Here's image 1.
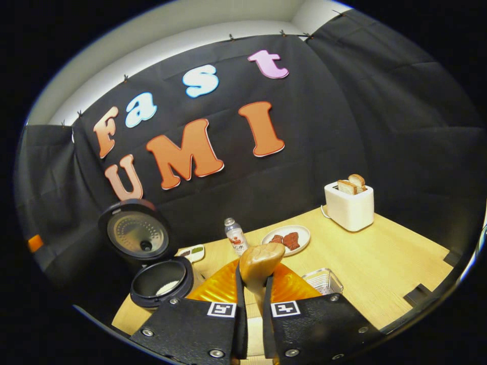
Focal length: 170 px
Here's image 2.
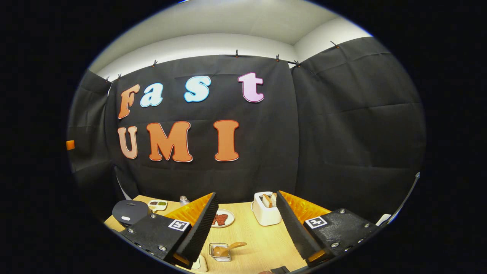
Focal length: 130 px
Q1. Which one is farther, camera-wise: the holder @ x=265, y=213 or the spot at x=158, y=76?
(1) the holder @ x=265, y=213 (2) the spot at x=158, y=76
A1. (2)

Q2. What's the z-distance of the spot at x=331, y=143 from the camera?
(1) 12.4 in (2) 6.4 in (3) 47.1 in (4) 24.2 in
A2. (4)

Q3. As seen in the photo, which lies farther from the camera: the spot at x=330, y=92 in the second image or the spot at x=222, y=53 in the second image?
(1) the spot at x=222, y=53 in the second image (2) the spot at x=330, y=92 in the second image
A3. (1)

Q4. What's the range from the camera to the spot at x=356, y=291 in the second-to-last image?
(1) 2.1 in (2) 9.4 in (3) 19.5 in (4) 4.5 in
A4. (2)

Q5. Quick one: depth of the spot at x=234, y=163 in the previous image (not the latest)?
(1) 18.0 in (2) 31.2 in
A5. (2)

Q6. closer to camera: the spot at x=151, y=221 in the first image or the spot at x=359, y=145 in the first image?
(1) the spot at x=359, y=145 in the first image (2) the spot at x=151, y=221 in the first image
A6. (2)

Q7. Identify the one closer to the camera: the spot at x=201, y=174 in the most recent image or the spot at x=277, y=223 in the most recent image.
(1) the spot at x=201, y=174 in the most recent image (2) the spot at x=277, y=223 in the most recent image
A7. (2)

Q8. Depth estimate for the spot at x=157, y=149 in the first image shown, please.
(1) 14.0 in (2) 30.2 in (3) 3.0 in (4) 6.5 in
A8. (2)

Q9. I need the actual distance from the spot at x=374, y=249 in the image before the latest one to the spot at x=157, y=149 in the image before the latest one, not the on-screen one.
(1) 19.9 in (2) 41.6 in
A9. (2)

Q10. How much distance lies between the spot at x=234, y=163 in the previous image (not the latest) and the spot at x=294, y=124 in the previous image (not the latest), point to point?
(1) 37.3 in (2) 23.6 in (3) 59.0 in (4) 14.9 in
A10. (4)

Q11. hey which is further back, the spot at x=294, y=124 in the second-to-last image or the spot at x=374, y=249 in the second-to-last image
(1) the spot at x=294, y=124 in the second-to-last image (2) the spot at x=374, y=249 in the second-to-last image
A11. (1)

